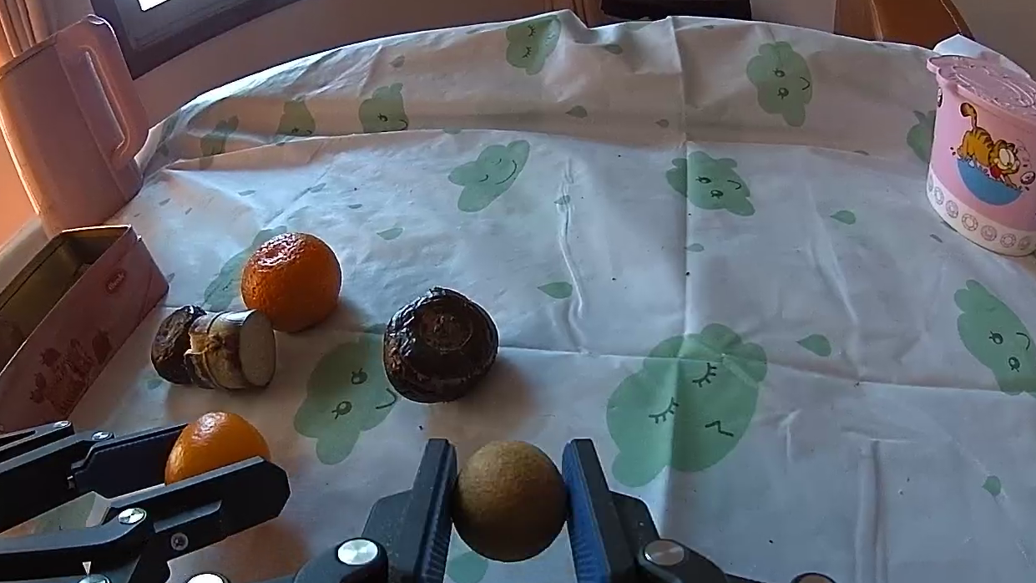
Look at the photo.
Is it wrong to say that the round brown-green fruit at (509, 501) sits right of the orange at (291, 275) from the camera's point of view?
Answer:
no
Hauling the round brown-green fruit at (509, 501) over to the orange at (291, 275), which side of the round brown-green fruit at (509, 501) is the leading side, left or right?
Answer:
left
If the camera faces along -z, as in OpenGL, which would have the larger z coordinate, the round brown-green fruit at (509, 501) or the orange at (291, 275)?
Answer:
the round brown-green fruit
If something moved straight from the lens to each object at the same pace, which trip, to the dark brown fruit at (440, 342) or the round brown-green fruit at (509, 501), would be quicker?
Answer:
the round brown-green fruit
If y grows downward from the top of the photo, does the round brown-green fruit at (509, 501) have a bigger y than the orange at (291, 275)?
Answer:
yes
